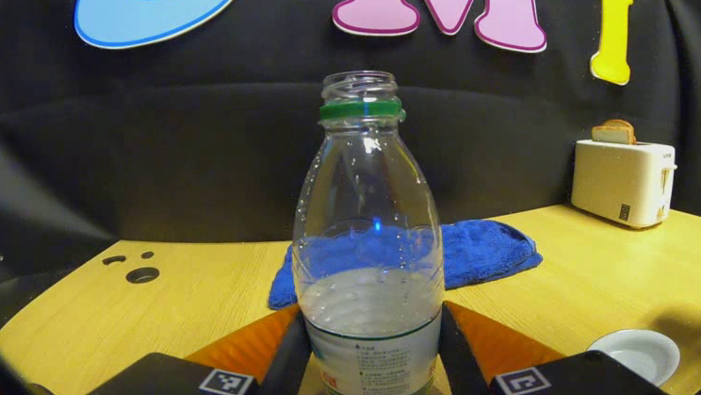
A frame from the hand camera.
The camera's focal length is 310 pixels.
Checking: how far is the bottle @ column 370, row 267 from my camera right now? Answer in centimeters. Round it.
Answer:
I'd say 9 centimeters.
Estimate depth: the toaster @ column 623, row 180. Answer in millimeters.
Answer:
About 363 millimeters from the camera.
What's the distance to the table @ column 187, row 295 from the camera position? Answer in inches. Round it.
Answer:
It's 12 inches away.
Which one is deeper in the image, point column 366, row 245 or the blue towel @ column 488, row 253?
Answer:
I'd go with the blue towel @ column 488, row 253.
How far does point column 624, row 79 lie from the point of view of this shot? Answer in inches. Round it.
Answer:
Around 16 inches.
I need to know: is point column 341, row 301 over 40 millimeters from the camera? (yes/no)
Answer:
yes
